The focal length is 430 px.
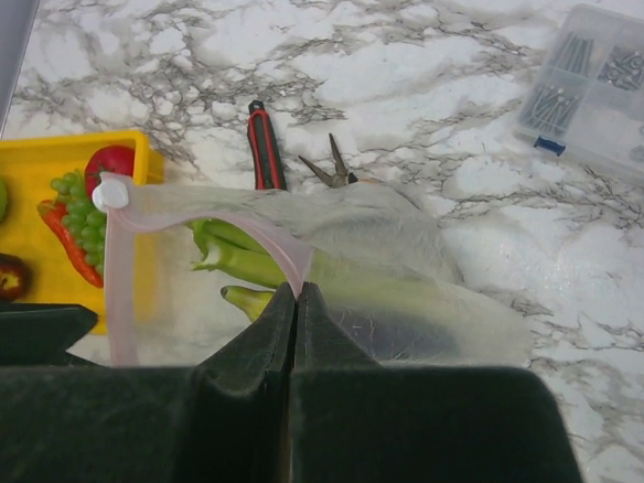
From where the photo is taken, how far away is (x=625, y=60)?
405 mm

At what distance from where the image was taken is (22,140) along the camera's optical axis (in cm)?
57.4

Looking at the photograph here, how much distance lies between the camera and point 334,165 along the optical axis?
1.671 ft

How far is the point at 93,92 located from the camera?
0.625m

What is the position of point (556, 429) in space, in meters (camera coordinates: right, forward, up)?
(0.017, 0.032, -0.014)

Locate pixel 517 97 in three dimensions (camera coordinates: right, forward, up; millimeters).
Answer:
(210, 462, 155)

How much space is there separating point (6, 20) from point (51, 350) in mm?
738

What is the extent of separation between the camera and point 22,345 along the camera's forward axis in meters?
0.207

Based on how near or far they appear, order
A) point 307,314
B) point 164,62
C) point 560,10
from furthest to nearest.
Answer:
point 164,62 → point 560,10 → point 307,314

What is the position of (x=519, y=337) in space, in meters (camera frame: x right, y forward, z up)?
(0.198, 0.433, -0.097)

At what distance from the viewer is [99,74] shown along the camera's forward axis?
625 millimetres

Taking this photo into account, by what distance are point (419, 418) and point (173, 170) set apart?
58.7 cm

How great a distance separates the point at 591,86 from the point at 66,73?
0.695m

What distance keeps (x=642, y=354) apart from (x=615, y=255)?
3.75 inches

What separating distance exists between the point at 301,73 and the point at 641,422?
514 millimetres

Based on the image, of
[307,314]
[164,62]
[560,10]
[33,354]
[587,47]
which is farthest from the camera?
[164,62]

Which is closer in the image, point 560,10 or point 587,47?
point 587,47

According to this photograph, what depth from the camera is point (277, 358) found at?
8.3cm

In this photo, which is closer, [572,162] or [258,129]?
[572,162]

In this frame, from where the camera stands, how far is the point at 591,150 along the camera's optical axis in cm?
40.7

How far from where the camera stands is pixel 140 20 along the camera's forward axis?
615mm

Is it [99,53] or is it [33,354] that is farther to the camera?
[99,53]

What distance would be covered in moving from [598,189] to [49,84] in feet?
2.475
